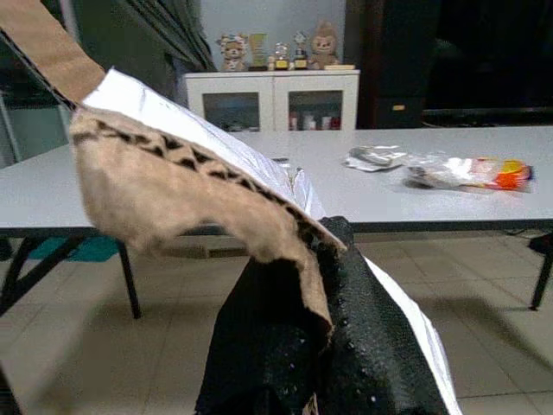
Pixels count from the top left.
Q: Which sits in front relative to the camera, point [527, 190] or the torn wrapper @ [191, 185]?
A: the torn wrapper @ [191, 185]
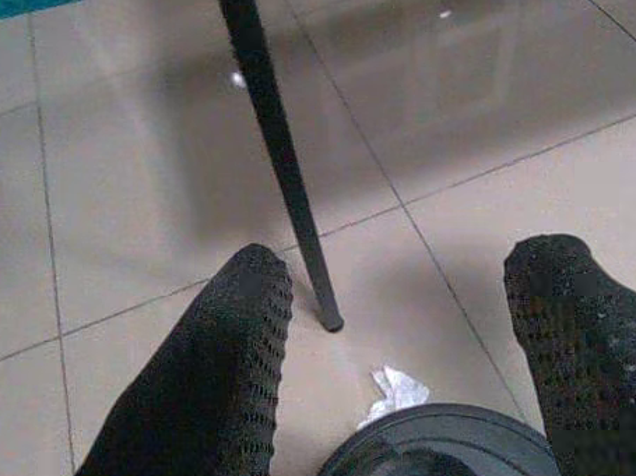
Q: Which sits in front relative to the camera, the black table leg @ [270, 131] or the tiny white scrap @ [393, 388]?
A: the black table leg
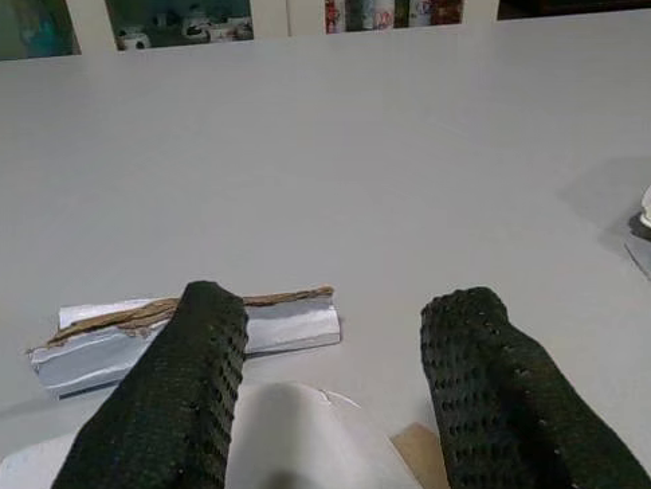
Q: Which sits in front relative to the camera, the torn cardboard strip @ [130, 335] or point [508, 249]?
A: the torn cardboard strip @ [130, 335]
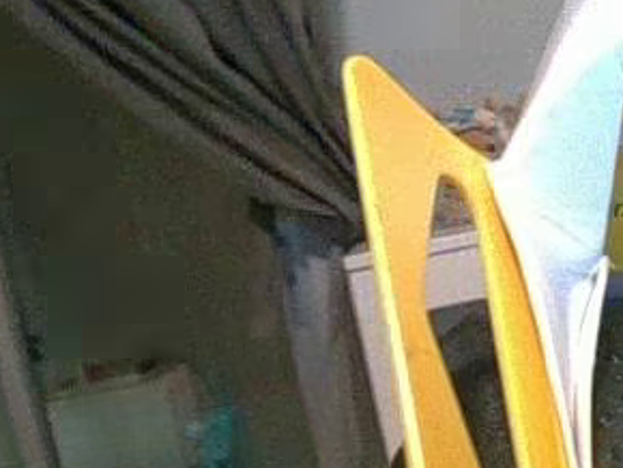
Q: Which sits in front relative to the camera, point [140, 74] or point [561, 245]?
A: point [561, 245]
